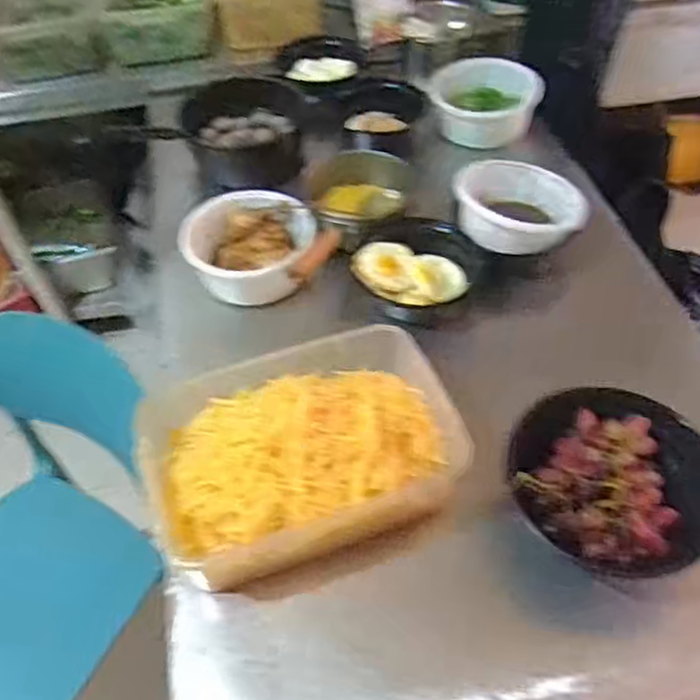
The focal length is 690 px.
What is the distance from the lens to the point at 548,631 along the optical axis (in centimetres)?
65.8

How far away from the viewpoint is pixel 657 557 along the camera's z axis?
62.8 centimetres

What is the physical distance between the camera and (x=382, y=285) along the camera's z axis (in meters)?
0.876

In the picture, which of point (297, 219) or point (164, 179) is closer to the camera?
point (297, 219)

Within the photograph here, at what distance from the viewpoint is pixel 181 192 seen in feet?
3.552

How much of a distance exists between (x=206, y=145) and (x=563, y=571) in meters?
0.819

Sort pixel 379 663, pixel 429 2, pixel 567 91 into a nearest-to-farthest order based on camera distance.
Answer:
pixel 379 663, pixel 429 2, pixel 567 91

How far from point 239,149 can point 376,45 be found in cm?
31.9

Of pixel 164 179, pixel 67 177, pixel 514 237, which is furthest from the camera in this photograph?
pixel 67 177

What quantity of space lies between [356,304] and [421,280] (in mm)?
97

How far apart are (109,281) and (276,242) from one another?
87.4cm

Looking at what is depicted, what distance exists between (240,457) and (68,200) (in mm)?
1219

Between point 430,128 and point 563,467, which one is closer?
point 563,467

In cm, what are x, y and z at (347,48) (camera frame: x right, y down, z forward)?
(-0.4, -53.0, 121.5)

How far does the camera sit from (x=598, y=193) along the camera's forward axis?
1030mm

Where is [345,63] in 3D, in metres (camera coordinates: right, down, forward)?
(-0.007, -0.501, 1.207)

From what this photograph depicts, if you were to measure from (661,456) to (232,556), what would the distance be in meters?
0.427

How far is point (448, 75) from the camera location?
1.162 metres

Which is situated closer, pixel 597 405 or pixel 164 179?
pixel 597 405

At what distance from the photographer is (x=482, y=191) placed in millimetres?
938

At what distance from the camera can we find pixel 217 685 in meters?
0.641

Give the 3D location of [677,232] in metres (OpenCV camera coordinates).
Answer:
(1.046, -0.376, 2.208)

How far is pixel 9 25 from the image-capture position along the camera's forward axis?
1.168 m
